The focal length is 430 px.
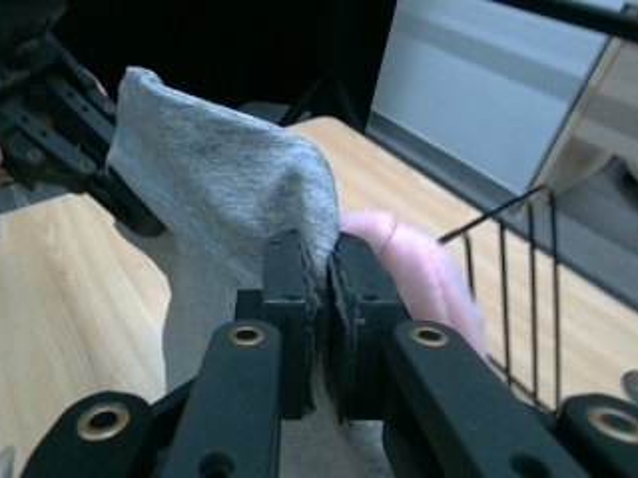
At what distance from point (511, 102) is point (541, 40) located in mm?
192

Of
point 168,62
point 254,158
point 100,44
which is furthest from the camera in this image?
point 168,62

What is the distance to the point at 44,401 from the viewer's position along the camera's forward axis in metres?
0.329

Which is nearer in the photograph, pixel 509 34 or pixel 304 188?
pixel 304 188

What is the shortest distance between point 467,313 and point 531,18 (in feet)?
4.525

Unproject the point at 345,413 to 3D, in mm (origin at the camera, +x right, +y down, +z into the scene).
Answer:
(5, 34, 85)

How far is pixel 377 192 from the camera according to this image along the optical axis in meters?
0.590

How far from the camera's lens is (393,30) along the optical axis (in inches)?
65.18

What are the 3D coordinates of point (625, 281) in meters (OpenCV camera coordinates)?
(0.901, 0.128, 1.371)

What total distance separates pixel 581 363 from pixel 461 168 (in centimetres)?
133.9

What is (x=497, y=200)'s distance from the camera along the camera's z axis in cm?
160.8

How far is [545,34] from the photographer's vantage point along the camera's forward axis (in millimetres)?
1292

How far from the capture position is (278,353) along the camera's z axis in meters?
0.066

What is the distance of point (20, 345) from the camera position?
1.187 feet

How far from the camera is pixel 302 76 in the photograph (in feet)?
6.133

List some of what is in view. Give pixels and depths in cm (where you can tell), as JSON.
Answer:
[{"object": "wire rack", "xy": [523, 297]}, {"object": "pink mound", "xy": [423, 269], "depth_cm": 21.8}]

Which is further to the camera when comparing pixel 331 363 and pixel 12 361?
pixel 12 361

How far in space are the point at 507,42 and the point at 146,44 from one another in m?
1.145
